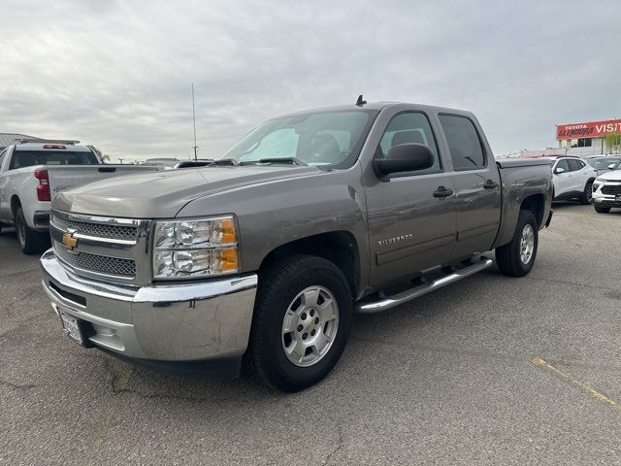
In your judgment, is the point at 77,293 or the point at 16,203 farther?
the point at 16,203

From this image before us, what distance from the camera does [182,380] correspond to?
10.3 feet

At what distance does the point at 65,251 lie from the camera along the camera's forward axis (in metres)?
2.97

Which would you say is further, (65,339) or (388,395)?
(65,339)

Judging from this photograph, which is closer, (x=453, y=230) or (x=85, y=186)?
(x=85, y=186)

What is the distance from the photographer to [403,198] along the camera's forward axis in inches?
138

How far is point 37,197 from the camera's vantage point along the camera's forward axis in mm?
6496

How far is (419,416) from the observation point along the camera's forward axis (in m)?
2.65

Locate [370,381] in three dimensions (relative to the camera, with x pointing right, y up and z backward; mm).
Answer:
(396, -982, -3076)

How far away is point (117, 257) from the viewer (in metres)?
2.52

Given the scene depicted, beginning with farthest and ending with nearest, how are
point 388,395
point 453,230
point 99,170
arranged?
point 99,170
point 453,230
point 388,395

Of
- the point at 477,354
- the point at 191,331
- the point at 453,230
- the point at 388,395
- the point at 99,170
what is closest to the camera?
the point at 191,331

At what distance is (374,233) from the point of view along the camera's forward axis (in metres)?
3.28

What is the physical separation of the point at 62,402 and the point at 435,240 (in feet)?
9.69

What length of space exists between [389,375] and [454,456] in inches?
35.4

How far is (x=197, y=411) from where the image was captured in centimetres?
274

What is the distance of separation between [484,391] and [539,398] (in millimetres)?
315

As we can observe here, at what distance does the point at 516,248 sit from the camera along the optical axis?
5398mm

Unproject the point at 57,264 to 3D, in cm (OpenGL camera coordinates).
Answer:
(-170, -21, -312)

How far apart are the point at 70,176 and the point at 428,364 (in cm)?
559

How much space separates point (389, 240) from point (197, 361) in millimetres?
1639

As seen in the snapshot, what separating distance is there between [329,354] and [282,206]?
1057mm

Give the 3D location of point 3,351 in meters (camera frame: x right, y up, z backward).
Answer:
(-2.42, -0.94, -3.66)
